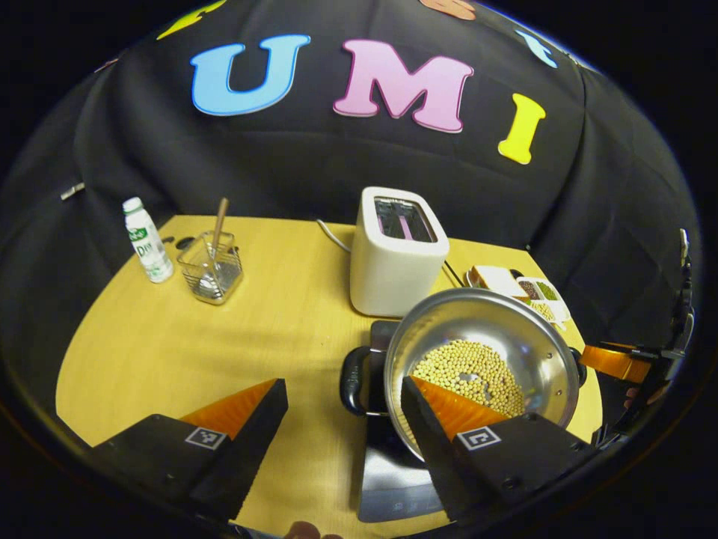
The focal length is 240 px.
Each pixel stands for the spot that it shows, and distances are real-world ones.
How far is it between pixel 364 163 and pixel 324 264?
33.3 cm

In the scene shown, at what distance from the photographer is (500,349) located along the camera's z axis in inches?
10.81

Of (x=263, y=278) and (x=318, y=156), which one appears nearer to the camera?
(x=263, y=278)

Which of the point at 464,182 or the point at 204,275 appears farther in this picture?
the point at 464,182

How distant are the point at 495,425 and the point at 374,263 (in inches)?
10.41

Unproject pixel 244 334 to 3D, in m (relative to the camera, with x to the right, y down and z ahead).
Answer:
(-0.177, 0.114, 0.329)

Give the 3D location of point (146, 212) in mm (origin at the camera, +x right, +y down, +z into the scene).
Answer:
(-396, -125, 304)

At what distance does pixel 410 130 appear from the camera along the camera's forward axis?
519mm

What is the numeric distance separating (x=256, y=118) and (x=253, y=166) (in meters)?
0.155

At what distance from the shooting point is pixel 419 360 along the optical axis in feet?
0.840

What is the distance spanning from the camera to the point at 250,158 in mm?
526

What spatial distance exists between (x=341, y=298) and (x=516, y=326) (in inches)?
11.58

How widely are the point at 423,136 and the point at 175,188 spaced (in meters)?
0.742

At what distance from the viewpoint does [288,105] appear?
0.441 metres

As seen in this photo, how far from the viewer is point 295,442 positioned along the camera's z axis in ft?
0.693

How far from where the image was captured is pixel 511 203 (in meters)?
0.686

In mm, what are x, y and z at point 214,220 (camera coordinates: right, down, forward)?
(-415, -164, 587)

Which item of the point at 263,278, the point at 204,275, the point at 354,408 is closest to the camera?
the point at 354,408

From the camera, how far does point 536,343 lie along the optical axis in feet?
0.807

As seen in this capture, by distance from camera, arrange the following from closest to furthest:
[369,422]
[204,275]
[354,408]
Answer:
[354,408]
[369,422]
[204,275]

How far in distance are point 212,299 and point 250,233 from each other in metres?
0.255

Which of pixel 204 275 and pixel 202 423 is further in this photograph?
pixel 204 275

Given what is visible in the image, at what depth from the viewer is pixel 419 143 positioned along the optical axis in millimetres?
548
